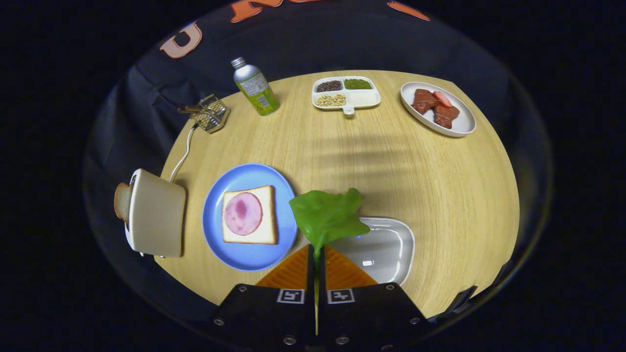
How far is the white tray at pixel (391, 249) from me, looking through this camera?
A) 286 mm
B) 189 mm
B
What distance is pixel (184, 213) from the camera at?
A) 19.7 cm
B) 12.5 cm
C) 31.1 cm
C
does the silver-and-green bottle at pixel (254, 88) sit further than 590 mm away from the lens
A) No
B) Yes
A
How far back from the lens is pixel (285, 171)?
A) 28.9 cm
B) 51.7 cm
A
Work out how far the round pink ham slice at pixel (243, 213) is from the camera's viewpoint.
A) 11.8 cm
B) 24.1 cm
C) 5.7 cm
B
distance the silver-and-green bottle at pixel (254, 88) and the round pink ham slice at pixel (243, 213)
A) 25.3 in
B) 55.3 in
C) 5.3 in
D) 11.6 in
D
